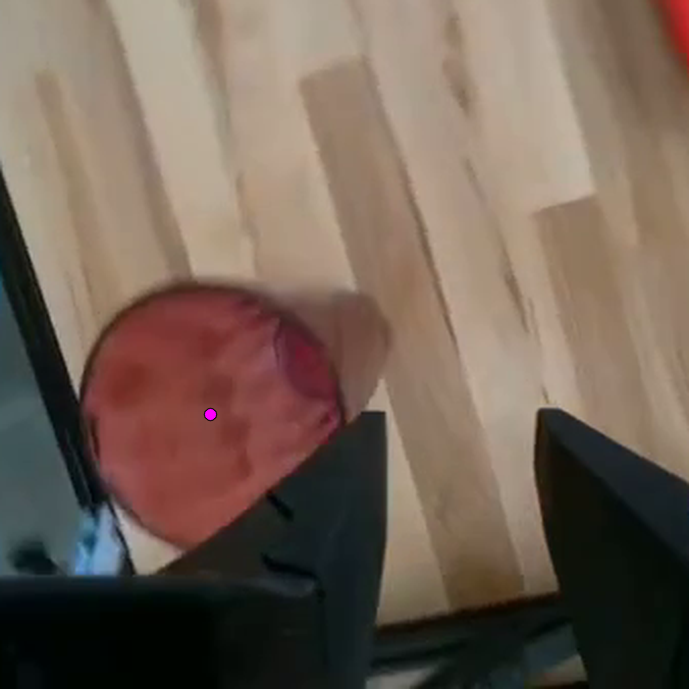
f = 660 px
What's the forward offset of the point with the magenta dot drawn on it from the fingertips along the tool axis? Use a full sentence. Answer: The gripper's remaining advance to be level with the point with the magenta dot drawn on it is 9.9 cm.
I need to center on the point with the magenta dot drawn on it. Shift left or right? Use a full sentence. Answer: Aligning the TCP with the point with the magenta dot drawn on it requires a shift to the left.
